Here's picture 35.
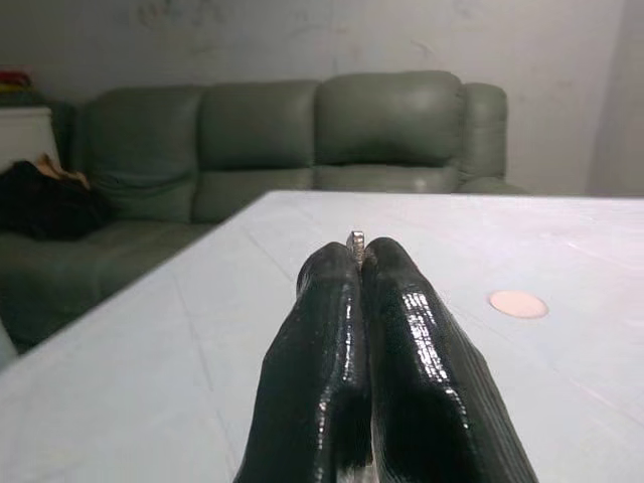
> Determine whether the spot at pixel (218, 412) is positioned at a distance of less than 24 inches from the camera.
Yes.
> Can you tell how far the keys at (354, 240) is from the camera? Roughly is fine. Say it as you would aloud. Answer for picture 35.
Four inches.
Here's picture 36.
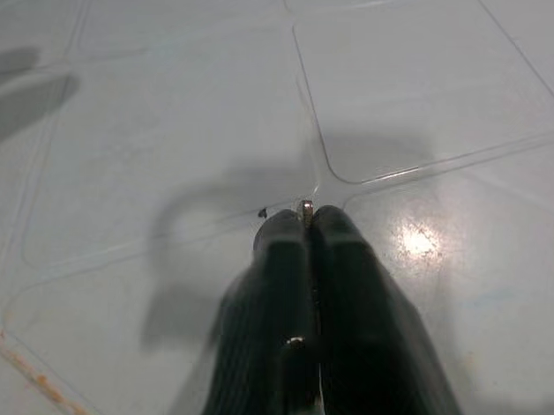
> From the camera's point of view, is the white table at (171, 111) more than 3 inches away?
Yes.
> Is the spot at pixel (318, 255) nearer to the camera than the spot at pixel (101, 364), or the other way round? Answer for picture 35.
The spot at pixel (318, 255).
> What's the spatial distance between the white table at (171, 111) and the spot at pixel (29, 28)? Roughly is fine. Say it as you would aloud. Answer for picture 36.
Four inches.
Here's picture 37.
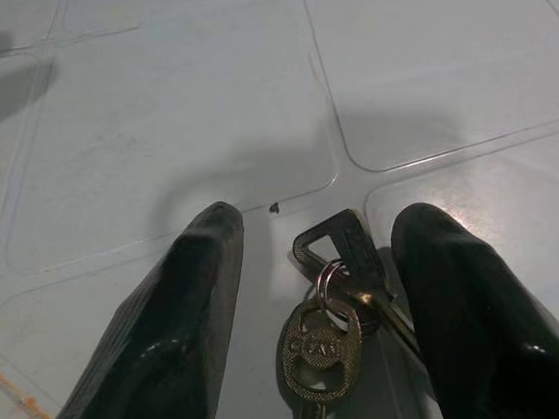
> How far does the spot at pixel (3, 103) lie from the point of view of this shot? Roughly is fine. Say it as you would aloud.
Six inches.
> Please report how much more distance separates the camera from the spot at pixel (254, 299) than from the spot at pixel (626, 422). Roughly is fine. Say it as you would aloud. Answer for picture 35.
Six inches.
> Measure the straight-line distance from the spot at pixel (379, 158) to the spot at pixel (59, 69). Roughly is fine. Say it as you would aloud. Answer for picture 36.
Six inches.
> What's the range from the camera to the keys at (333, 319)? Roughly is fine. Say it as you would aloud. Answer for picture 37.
Four inches.
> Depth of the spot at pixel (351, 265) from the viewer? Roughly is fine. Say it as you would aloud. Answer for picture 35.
Three inches.
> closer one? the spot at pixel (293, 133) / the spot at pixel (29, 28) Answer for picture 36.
The spot at pixel (293, 133).
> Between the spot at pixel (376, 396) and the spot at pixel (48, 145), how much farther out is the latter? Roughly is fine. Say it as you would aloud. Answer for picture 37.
Two inches.
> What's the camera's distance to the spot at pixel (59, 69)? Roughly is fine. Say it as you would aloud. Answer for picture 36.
Seven inches.
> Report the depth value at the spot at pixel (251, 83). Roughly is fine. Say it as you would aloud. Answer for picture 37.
Six inches.
